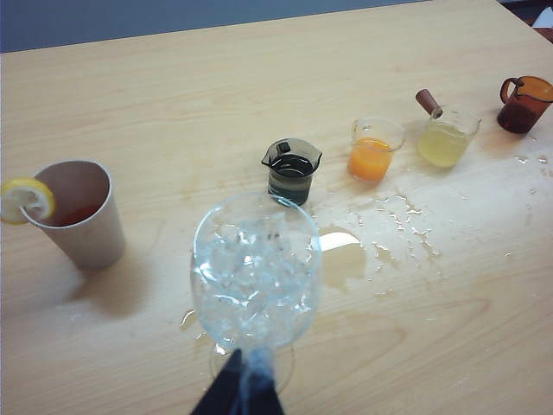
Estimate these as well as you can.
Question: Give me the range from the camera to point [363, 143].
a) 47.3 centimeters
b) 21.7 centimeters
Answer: a

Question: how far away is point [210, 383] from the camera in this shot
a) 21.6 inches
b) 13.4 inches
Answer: b

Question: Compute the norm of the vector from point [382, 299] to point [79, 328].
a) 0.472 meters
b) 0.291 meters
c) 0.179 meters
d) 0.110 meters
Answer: b

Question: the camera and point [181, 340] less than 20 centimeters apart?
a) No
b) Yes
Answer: a

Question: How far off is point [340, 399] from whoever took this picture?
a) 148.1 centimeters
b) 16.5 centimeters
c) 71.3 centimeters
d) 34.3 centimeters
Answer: d

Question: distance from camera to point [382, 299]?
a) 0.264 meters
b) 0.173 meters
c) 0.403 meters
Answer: c

